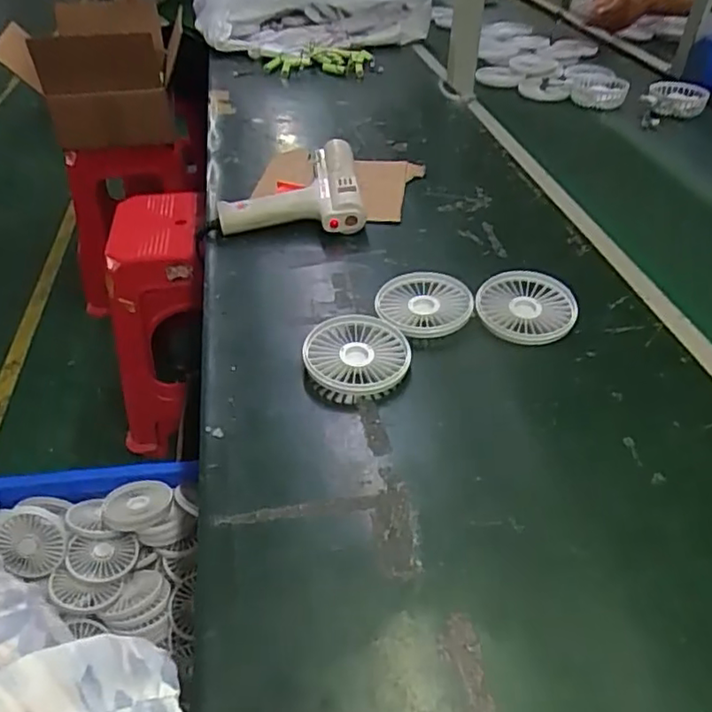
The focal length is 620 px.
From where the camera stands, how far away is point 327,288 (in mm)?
620

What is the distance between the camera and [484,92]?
111.7 centimetres

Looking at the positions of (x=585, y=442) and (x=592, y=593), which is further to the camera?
(x=585, y=442)

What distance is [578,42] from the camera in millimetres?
1240

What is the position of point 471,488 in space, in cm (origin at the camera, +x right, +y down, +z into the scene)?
(8.0, 9.2, 43.5)

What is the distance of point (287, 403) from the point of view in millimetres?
505

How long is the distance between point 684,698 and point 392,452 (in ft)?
0.737

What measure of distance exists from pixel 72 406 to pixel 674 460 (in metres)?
1.393

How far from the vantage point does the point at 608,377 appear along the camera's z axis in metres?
0.515

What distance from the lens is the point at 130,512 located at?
81.8 centimetres

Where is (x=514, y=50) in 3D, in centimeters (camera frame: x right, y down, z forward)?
(31.7, -61.3, 125.4)

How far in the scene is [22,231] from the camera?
1904 mm

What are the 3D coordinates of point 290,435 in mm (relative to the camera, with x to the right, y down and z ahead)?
(-51, 61, 480)

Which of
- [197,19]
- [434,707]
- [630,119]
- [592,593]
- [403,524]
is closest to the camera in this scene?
[434,707]

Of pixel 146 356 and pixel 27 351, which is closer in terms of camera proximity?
pixel 146 356

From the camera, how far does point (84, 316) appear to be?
173.4 cm

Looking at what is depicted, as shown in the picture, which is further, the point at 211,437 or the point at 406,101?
the point at 406,101

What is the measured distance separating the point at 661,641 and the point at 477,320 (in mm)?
303

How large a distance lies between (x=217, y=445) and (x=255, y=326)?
14.7cm

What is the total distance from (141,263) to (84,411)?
0.518 meters

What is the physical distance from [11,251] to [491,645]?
1.937 m

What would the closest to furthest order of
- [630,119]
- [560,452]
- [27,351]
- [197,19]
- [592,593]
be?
[592,593]
[560,452]
[630,119]
[197,19]
[27,351]

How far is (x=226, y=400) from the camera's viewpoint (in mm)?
502
